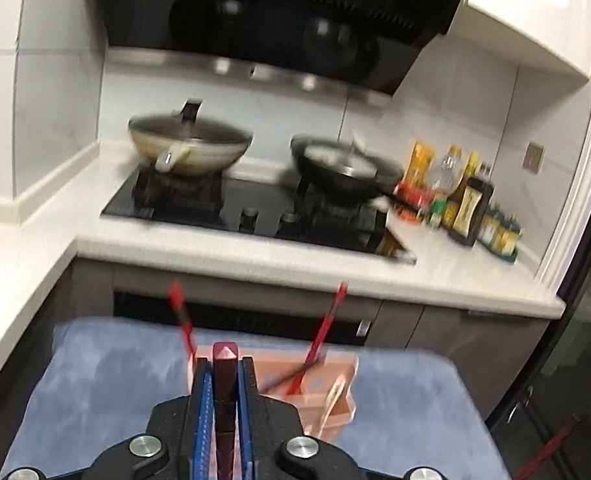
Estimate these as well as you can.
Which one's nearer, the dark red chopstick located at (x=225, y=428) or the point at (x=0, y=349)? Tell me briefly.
The dark red chopstick located at (x=225, y=428) is nearer the lens.

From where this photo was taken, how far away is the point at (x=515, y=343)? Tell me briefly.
It's 103.9 cm away.

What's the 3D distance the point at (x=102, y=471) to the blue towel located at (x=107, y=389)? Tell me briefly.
I'd say 47.9 cm.

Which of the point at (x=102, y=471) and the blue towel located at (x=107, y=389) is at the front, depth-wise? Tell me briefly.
The point at (x=102, y=471), I think.

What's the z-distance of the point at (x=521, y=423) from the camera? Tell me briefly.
About 115.8 cm from the camera.

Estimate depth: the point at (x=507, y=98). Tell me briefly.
Looks like 132.2 cm.

